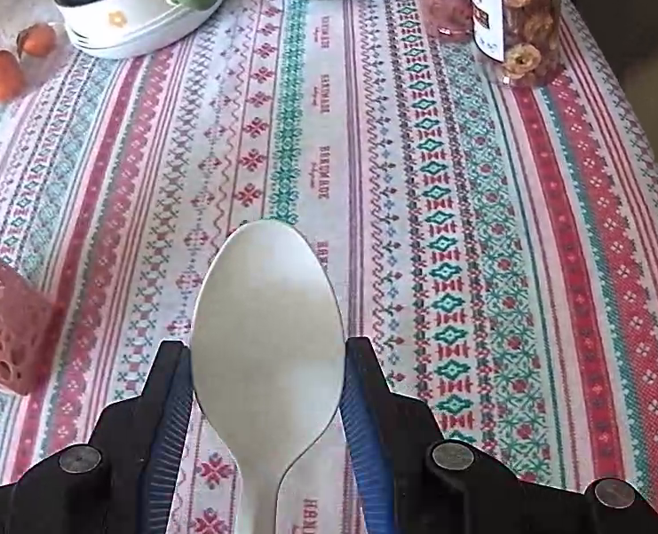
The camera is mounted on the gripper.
What's the difference between how far the point at (319, 452) is and how far the point at (225, 275) is from the camera?

Roughly 5.0 inches.

How much distance separates the camera from the point at (120, 253)?

Roughly 13.3 inches.

Please compare the point at (598, 330) and the point at (580, 118) and say which is nearer to the camera.

The point at (598, 330).

What depth does the camera see the point at (55, 473) at?

Roughly 2.8 inches.

Depth to the point at (423, 367), please.

Roughly 10.2 inches.

In the actual world, the point at (319, 452) is how far from the point at (423, 367)?

Roughly 2.5 inches.

